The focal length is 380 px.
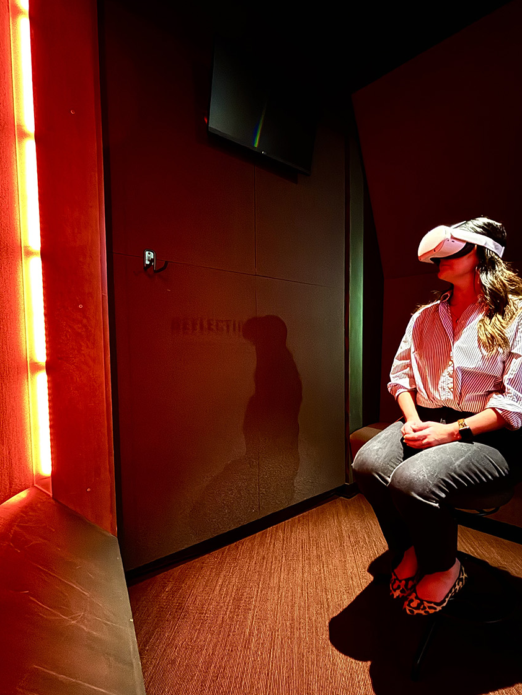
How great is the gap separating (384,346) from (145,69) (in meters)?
2.32

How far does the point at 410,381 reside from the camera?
1623mm

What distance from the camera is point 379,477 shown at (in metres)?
1.35

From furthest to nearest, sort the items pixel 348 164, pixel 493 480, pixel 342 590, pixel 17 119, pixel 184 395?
pixel 348 164 > pixel 184 395 > pixel 342 590 > pixel 17 119 > pixel 493 480

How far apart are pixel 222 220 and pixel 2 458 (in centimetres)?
163

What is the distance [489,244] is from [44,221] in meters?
1.64

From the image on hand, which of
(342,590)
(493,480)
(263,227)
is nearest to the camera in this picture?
(493,480)

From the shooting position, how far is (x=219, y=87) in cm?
211

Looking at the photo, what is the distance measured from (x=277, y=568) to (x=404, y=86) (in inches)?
120

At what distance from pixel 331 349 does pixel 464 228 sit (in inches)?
59.9

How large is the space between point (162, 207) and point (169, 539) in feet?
5.66

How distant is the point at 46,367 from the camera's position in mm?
1451

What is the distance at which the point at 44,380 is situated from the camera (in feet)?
4.76

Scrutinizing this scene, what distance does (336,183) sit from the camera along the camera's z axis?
2.90m

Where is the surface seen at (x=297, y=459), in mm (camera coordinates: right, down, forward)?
(258, 786, 2610)

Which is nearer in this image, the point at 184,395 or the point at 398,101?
the point at 184,395

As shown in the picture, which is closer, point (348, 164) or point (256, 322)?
point (256, 322)

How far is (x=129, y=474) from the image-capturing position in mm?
1866

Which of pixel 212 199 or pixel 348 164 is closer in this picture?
pixel 212 199

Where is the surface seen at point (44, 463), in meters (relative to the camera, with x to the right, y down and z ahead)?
(-0.80, 0.43, 1.43)

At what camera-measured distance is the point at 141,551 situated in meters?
1.88

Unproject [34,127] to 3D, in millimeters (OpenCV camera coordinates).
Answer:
(-816, -791, 1447)

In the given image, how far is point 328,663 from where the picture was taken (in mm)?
1283
